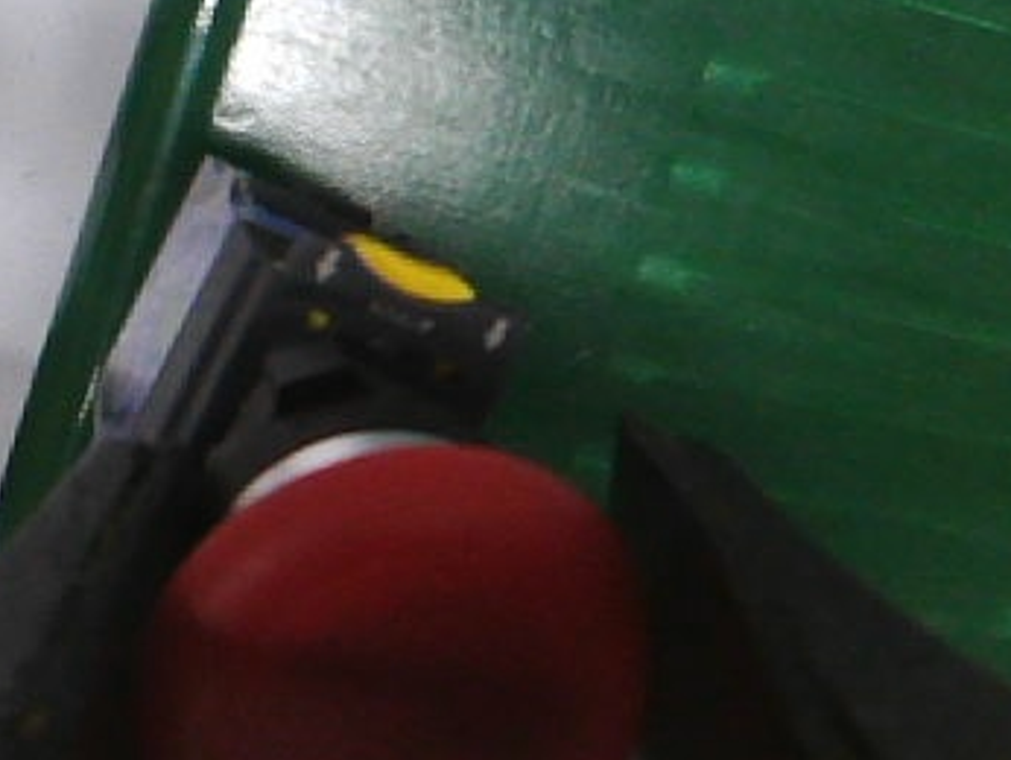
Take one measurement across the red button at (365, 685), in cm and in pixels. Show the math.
Actual span ≈ 3.8 cm
Opposite edges: (141, 685), (644, 685)
Span in pixels = 644 - 141 = 503 px
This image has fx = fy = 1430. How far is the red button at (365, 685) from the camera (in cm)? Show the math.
Distance from the camera = focal length × actual span / span in pixels = 1430 × 3.8 / 503 = 10.8 cm
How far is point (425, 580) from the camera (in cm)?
10.3
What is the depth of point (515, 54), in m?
0.194
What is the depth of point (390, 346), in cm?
14.2
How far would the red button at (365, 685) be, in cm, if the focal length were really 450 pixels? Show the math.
Distance from the camera = focal length × actual span / span in pixels = 450 × 3.8 / 503 = 3.4 cm
